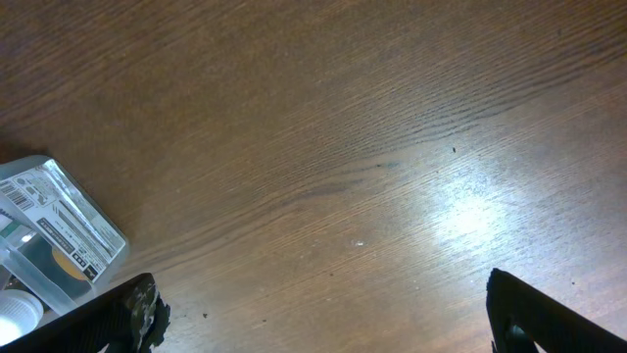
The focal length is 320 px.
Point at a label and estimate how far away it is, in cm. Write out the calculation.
Pixel: (40, 190)
Edges: (23, 172), (111, 262)
Apparent size = √((111 - 23)² + (262 - 172)²) = 126 px
Actual size ≈ 9.0 cm
Distance from the camera = focal length × actual size / apparent size = 320 × 9.0 / 126 = 22.9 cm
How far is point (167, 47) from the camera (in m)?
0.240
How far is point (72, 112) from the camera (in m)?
0.252
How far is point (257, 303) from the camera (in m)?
0.330
